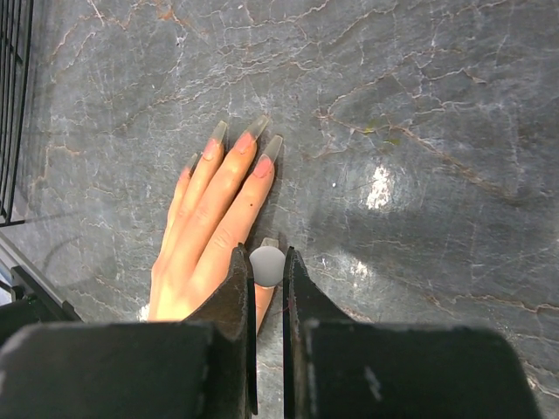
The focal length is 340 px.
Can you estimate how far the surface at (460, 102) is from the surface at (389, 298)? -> 0.085 m.
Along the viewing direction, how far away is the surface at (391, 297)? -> 0.151 m.
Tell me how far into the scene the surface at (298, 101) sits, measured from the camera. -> 0.163 m.
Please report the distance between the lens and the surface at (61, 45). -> 0.299 m.
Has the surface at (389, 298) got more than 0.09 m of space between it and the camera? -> Yep.
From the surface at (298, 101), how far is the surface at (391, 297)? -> 0.100 m.
